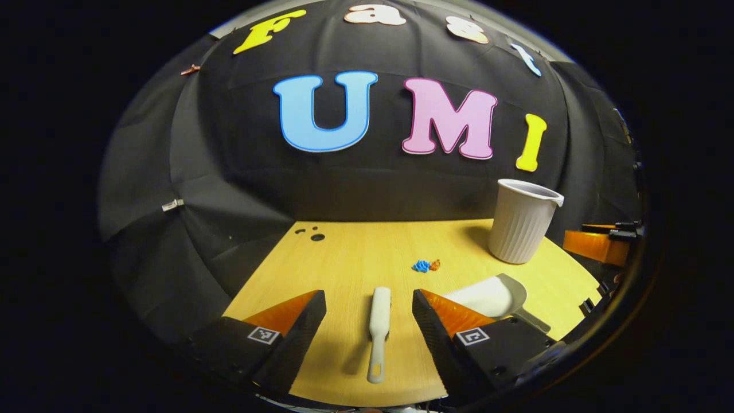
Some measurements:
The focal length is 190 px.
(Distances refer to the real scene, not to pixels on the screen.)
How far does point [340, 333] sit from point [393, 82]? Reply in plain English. It's about 28.8 inches.
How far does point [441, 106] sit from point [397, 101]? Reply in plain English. It's about 5.7 inches.
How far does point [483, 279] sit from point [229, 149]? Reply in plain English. It's about 36.9 inches.
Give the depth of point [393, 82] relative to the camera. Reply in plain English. Somewhere near 16.5 inches.
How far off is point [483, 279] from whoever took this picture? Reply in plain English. Estimated at 15.3 inches.
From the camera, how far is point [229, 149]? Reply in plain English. I'd say 19.5 inches.
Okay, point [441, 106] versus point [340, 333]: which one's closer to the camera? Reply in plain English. Looks like point [340, 333].
